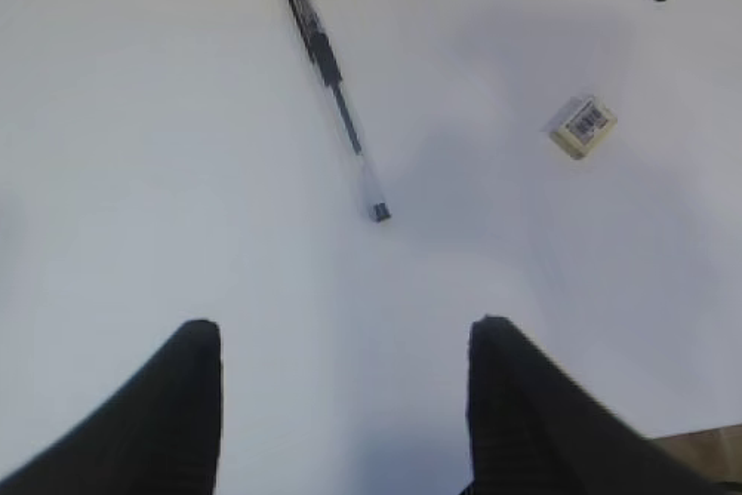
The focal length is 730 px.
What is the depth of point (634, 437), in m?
0.083
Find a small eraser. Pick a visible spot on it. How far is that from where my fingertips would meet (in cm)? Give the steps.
Where the fingertips would meet: at (348, 370), depth ~ 12.0 cm
Small eraser: at (585, 128), depth ~ 41.8 cm
Forward = object depth - fingertip depth = 41.8 - 12.0 = 29.8 cm
Right of the fingertips ~ 14.1 cm
Down from the fingertips ~ -6.1 cm
Distance = sqrt(forward**2 + right**2 + down**2) = sqrt(29.8**2 + 14.1**2 + (-6.1)**2) = 33.5 cm
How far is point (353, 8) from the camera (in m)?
0.432
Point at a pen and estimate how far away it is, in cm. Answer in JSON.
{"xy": [308, 21], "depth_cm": 42.0}
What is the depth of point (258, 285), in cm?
38.6
